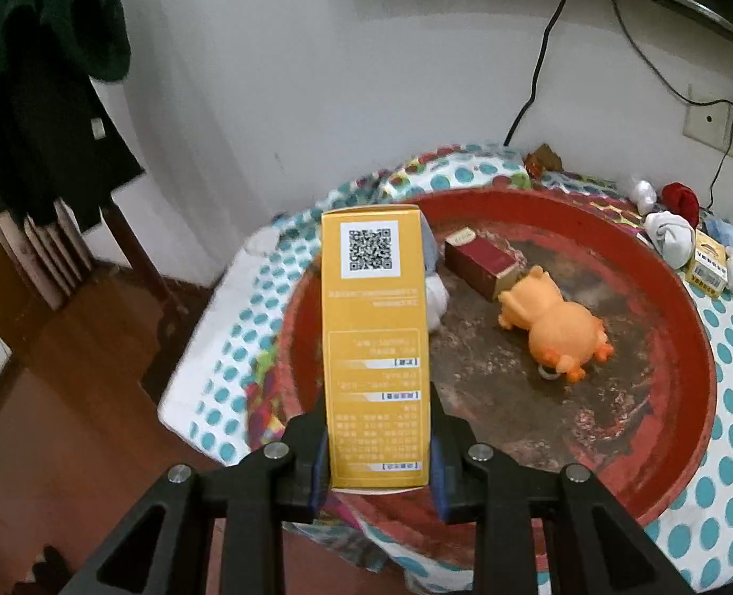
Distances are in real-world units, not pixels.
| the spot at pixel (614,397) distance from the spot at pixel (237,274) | 23.6 in |
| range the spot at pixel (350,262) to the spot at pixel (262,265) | 21.4 in |
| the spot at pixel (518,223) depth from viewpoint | 12.5 in |
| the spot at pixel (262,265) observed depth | 23.6 in |
